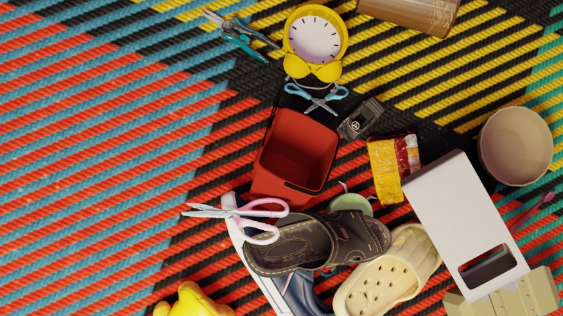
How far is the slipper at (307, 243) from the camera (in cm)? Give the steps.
Edge pixels: (242, 252), (388, 229)
Real size across the line of sight: about 23.7 cm
Size in pixels = sqrt((388 - 242)^2 + (252 - 229)^2) = 148 px
Focal length: about 590 px
Distance from the camera = focal length * real size / size in pixels = 590 * 23.7 / 148 = 94.5 cm
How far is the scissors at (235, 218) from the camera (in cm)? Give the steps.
Edge pixels: (181, 214), (288, 214)
Real size across the line of sight: about 16.6 cm
Size in pixels = 288 - 181 = 107 px
Distance from the camera = focal length * real size / size in pixels = 590 * 16.6 / 107 = 91.5 cm
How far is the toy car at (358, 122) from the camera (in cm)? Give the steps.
Edge pixels: (342, 137), (379, 102)
Real size across the line of sight: about 9.2 cm
Size in pixels = sqrt((379 - 342)^2 + (137 - 102)^2) = 51 px
Distance from the camera = focal length * real size / size in pixels = 590 * 9.2 / 51 = 106.4 cm
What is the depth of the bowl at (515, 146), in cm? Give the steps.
Edge pixels: (515, 106), (515, 186)
Real size across the line of sight: about 15.5 cm
Size in pixels = 186 - 106 = 80 px
Distance from the camera = focal length * real size / size in pixels = 590 * 15.5 / 80 = 114.3 cm
